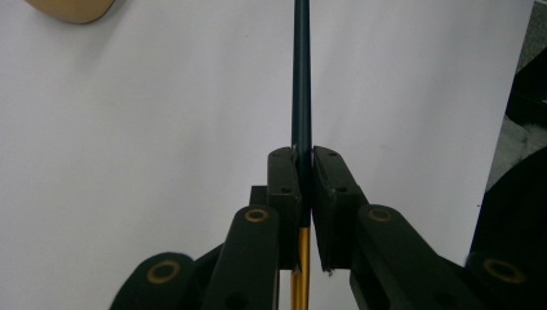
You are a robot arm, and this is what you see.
Operator: What's the range from the camera to the dark teal pencil near <303, 78>? Give it in cm.
Robot: ~9.1cm
Operator: What's the range from the camera to the point at <25, 292>? Give it in cm.
Robot: ~17.7cm
Operator: What's the range from the camera to the point at <195, 93>? Give it in cm.
Robot: ~20.4cm
Operator: What's the range from the camera to the white table sheet near <142, 160>? Give it in cm.
Robot: ~19.5cm
Operator: What's the range from the camera to the point at <232, 190>? Give it in cm.
Robot: ~18.9cm
Operator: What's the range from the camera to the point at <97, 129>? Give it in cm.
Robot: ~20.0cm
Operator: Calculate the distance from the white table sheet near <142, 160> to the point at <232, 190>. Give it in cm.
Robot: ~6.7cm
Operator: nearer the camera? the point at <18, 248> or the point at <369, 217>
Robot: the point at <369, 217>
